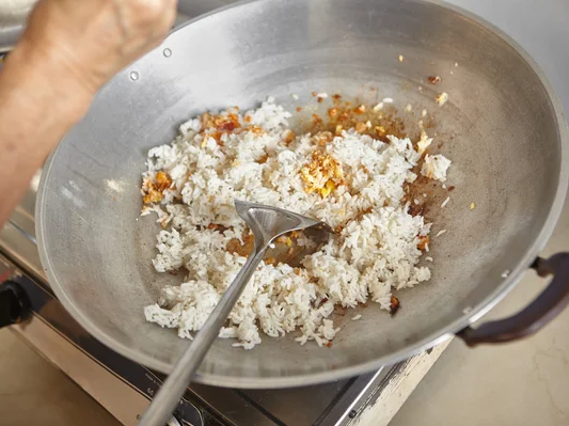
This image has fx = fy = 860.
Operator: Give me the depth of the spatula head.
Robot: Estimated at 77.9 centimeters.
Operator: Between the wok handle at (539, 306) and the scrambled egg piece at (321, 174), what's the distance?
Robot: 27.3 centimeters or so.
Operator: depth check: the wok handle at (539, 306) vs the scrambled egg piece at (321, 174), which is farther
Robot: It would be the scrambled egg piece.
